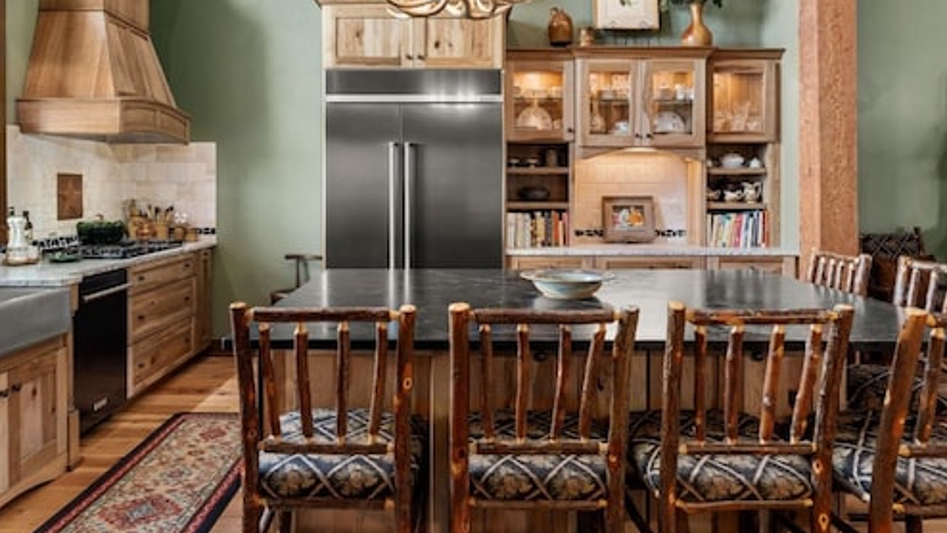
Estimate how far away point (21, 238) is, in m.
3.783
